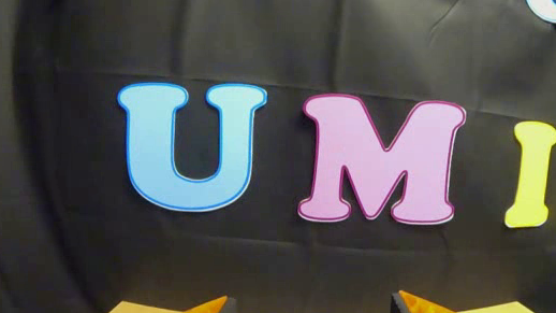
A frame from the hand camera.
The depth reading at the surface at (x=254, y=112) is 73.9 centimetres.
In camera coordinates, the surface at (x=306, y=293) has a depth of 76.5 centimetres.
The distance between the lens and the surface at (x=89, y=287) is 80.0 centimetres.
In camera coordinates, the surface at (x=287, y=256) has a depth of 75.8 centimetres.
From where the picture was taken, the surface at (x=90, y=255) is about 78.6 centimetres away.
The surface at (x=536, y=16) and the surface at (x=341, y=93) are 65.2 centimetres apart.
